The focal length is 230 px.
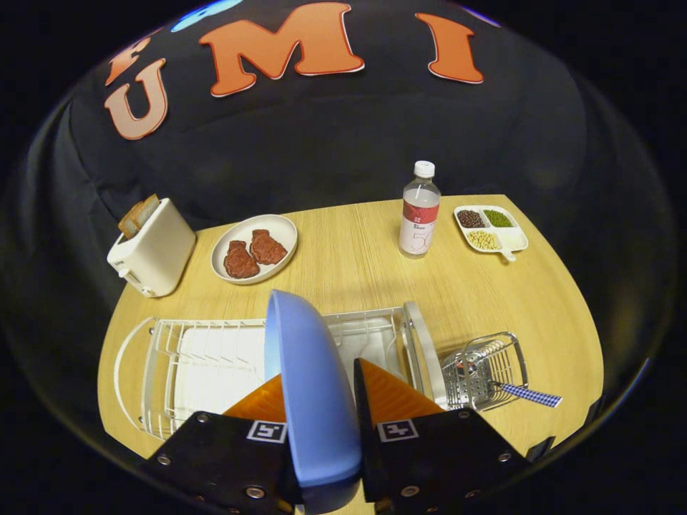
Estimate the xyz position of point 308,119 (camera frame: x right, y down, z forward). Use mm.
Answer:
(-76, -375, 456)

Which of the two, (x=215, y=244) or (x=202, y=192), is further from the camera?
(x=202, y=192)

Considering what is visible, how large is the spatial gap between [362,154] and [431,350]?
52.9 cm

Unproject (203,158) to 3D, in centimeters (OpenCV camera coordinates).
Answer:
(-38.0, -32.1, 50.9)

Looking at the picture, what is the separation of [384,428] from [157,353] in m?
0.355

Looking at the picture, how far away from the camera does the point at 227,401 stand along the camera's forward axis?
24.8 cm

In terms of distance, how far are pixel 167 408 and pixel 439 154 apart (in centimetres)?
85.9

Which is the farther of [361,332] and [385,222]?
[385,222]

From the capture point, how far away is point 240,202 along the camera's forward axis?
2.104 feet

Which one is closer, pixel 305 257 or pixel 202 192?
pixel 305 257

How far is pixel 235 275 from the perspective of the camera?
42.1 centimetres

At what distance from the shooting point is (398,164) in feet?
1.833

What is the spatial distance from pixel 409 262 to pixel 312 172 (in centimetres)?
36.8

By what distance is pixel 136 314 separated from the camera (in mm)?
392

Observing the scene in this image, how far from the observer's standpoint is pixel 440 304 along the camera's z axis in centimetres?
35.3

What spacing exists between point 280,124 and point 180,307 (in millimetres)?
528

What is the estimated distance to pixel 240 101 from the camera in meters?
0.395

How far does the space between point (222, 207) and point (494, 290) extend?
75.7cm

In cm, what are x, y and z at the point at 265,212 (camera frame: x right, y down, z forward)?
(-23.3, -16.0, 67.1)

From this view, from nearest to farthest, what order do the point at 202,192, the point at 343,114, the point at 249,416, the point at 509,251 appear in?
the point at 249,416, the point at 509,251, the point at 343,114, the point at 202,192

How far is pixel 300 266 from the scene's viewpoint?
1.464 ft

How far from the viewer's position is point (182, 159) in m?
0.498

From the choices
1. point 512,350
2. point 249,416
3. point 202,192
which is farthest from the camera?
point 202,192
